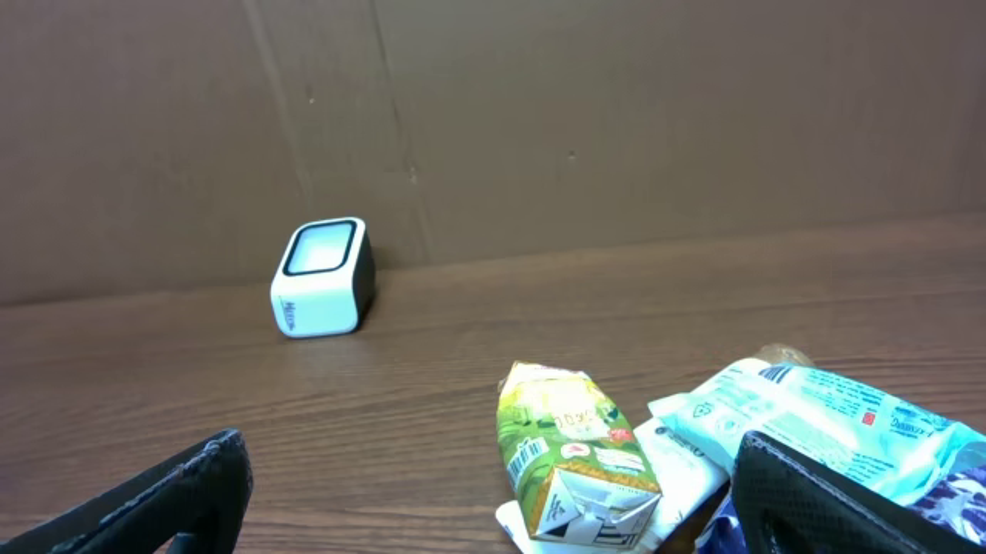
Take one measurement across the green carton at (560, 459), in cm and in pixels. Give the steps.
True span ~ 7.1 cm
Opposite edges: (508, 478), (633, 434)
Span in the image = sqrt((633 - 508)**2 + (478 - 434)**2) = 133 px
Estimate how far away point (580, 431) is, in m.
0.28
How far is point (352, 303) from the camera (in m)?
0.51
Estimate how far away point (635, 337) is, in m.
0.44
